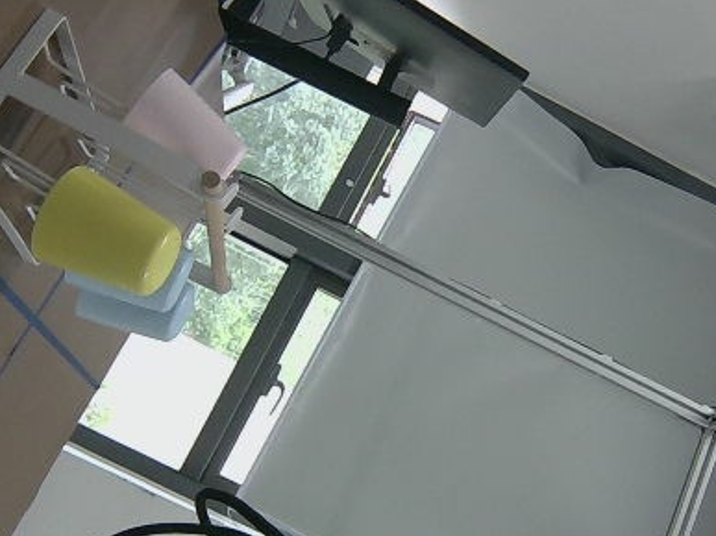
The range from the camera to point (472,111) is 4.1 ft.
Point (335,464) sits 8.3 ft from the camera.
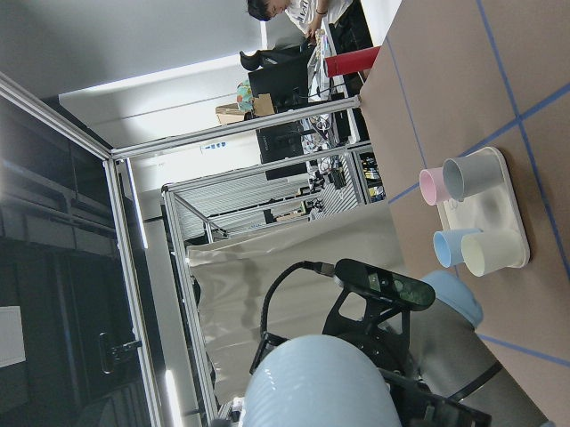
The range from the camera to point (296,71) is 7.3 ft.
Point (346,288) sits 1.2 ft from the camera.
